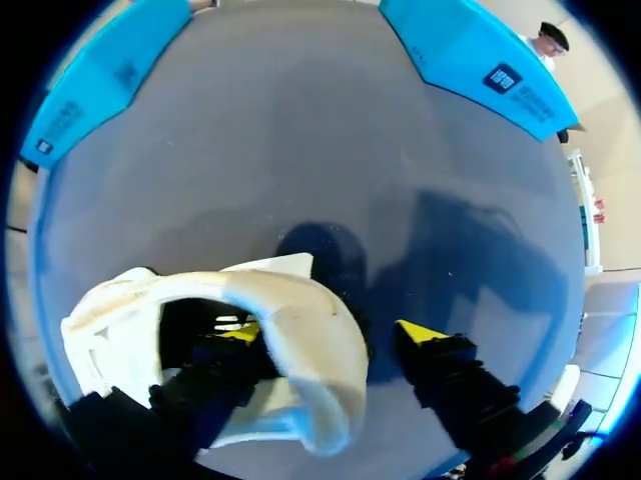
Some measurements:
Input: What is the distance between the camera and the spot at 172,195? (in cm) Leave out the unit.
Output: 14.1
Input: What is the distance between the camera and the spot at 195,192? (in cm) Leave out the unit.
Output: 14.6
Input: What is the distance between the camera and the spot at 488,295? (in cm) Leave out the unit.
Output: 18.7
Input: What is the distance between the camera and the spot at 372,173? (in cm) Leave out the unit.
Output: 17.2
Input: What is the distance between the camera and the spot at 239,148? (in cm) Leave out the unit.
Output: 15.4
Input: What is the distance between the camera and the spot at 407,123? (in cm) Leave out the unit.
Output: 18.4
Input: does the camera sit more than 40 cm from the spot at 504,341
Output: no
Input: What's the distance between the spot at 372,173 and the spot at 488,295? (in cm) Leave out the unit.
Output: 18.4
